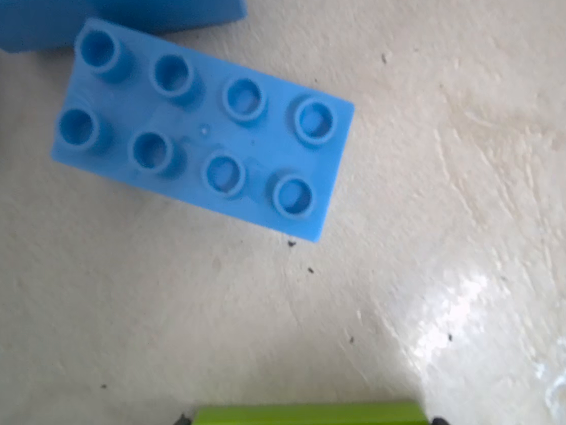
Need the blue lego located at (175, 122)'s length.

Approx. 62 mm

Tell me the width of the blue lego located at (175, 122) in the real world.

Approx. 31 mm

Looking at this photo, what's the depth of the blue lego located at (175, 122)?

Approx. 77 mm

